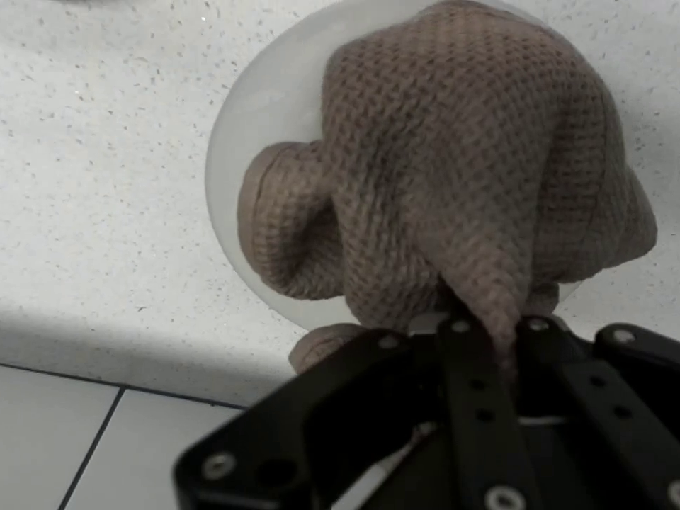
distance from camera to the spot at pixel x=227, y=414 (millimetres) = 495
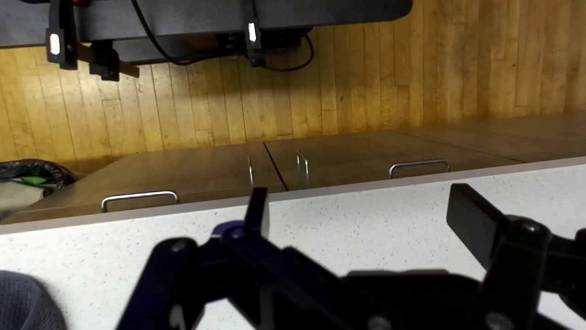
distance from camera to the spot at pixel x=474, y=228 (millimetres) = 135
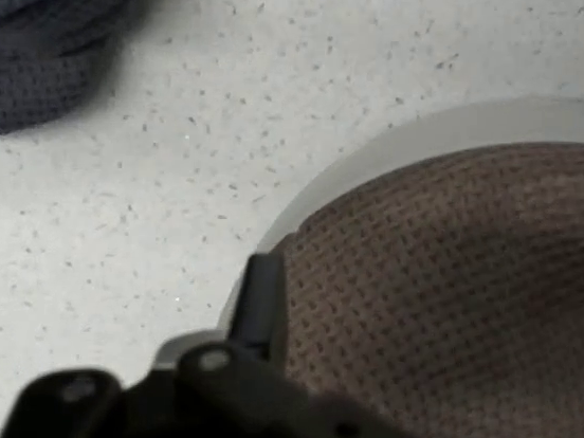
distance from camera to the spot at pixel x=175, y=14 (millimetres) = 276
